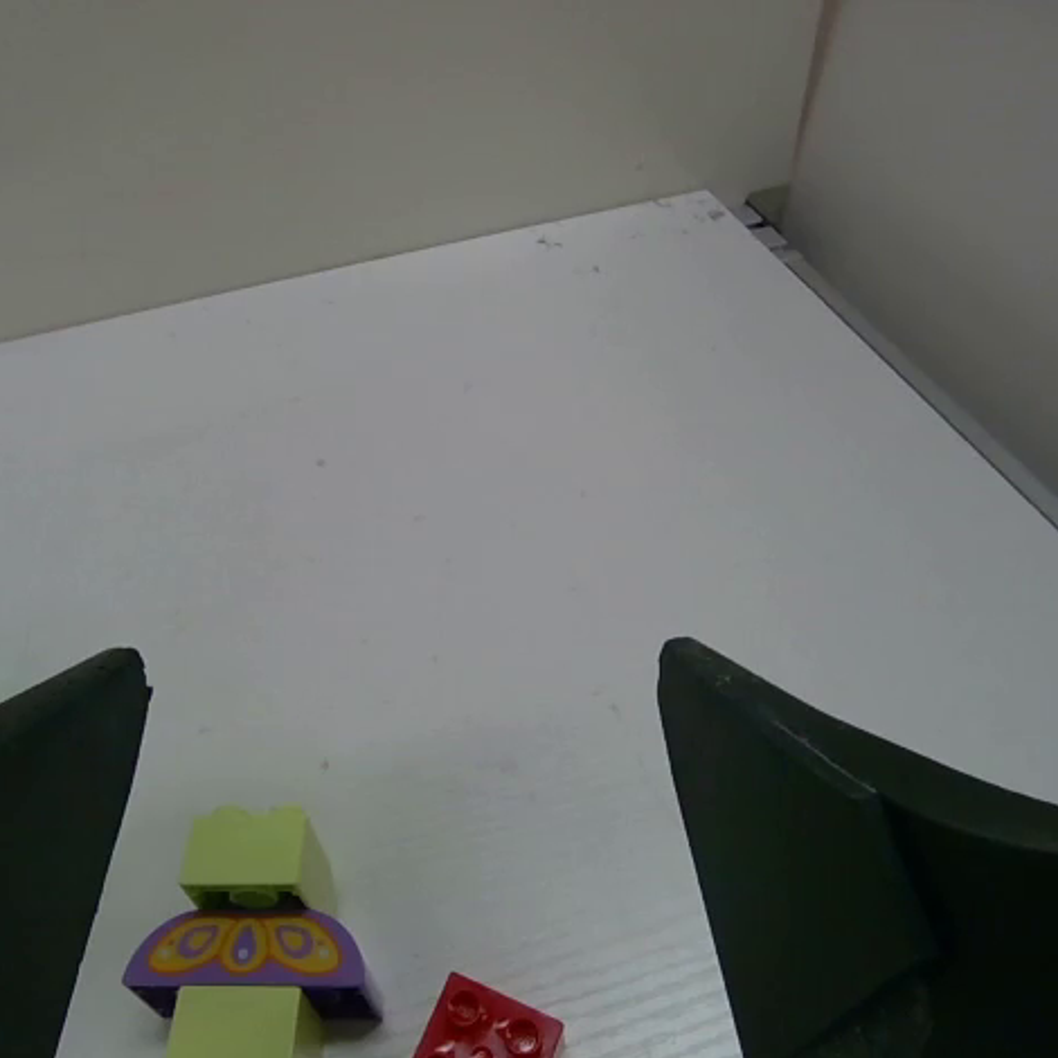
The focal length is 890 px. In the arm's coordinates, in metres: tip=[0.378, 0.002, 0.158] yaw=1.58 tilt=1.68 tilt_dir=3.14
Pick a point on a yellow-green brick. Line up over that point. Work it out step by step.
Yellow-green brick: at (244, 861)
Going straight down, the gripper lands at: (479, 975)
Gap right in the image ≈ -0.053 m
Gap up in the image ≈ 0.011 m
Image right, in the arm's axes = (cos(yaw), sin(yaw)) = (cos(1.58), sin(1.58)) = (-0.009, 1.000)
Image up, in the arm's axes = (-sin(yaw), cos(yaw)) = (-1.000, -0.009)
Move = gap right * image right + gap up * image up = -0.053 * (-0.009, 1.000) + 0.011 * (-1.000, -0.009) = (-0.011, -0.053) m
Target = tip + move = (0.378, 0.002) + (-0.011, -0.053) = (0.367, -0.051) m
Distance to move = sqrt((-0.011)^2 + (-0.053)^2) = 0.054 m
Lined up before moving (within 0.02 m)? 0.054 >= 0.02, so no
